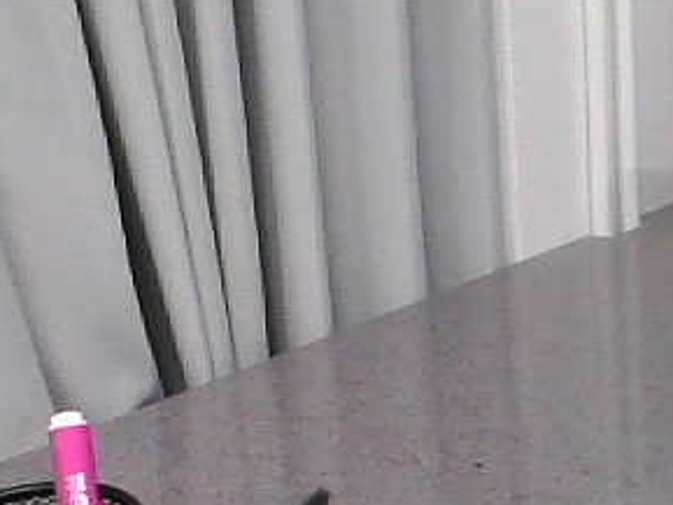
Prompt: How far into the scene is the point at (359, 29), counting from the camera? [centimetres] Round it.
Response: 94 centimetres

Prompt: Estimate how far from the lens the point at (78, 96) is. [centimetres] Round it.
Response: 75 centimetres

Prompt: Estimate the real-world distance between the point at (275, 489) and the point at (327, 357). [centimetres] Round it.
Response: 22 centimetres

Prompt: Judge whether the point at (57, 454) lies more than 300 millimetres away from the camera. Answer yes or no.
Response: Yes

